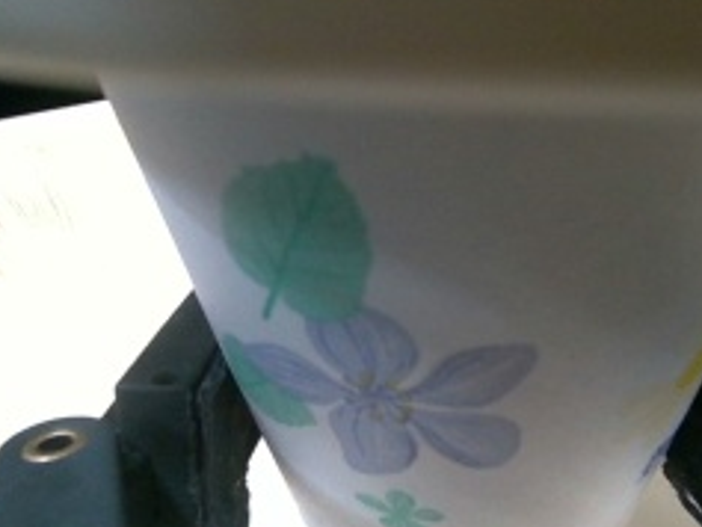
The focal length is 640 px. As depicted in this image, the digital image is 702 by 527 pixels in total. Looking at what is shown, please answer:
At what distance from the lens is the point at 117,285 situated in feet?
0.923

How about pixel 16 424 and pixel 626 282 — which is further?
pixel 16 424

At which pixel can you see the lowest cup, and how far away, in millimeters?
(436, 276), 48 millimeters

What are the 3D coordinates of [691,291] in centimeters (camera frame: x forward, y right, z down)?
(4.9, 2.7, 0.2)

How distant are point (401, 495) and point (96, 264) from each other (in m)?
0.256

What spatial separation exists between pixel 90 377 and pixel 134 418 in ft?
0.597

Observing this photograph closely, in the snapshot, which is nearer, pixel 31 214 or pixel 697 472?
pixel 697 472

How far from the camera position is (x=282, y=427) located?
69 mm

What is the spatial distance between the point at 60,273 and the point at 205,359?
0.237 meters

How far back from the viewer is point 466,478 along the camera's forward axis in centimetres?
6.3

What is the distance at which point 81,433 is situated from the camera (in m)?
0.068

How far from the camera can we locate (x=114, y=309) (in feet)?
0.880

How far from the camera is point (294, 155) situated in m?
0.044

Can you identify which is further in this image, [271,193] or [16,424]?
[16,424]

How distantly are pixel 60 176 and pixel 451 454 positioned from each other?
34.3 cm

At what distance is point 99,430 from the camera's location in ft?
0.225

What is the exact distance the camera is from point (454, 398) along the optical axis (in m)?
0.056

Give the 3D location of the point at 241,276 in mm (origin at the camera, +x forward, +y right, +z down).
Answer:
(55, -9, 1)
